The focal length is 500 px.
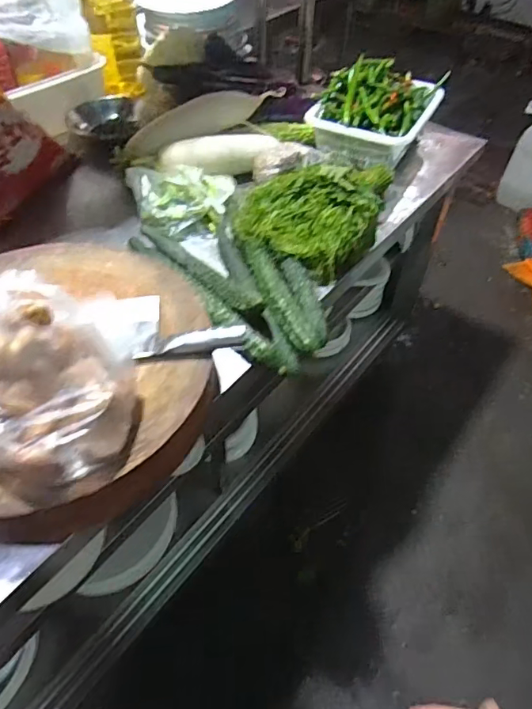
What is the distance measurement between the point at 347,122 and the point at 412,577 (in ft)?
3.80

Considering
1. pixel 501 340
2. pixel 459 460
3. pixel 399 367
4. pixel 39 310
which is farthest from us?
pixel 501 340

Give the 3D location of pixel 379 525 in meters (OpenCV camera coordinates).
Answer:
(0.328, 0.495, 1.440)

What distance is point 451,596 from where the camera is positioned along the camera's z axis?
1307 millimetres

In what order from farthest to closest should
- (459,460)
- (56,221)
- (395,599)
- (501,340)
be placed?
(501,340) > (459,460) > (395,599) > (56,221)

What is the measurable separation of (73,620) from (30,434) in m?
0.70

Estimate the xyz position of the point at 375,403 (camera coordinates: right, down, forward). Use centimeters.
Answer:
(36.2, 16.1, 164.8)

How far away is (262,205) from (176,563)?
0.83 m

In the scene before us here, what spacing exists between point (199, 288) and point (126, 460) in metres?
0.34

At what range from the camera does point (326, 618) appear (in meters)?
1.31

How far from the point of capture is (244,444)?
1276 mm

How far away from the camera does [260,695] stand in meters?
1.20

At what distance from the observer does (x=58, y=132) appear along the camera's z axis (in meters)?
1.15

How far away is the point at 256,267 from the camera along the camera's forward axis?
83.8 centimetres

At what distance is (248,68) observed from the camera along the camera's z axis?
1.32 meters

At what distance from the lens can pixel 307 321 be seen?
768 millimetres

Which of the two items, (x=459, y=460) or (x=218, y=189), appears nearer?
(x=218, y=189)

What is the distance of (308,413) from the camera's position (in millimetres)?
1470

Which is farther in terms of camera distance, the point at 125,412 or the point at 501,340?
the point at 501,340

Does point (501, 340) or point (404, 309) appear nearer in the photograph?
point (404, 309)

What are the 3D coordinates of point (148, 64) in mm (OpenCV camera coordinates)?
(-282, -697, 1198)

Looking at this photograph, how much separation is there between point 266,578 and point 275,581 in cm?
2.7

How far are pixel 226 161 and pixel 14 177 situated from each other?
1.375ft
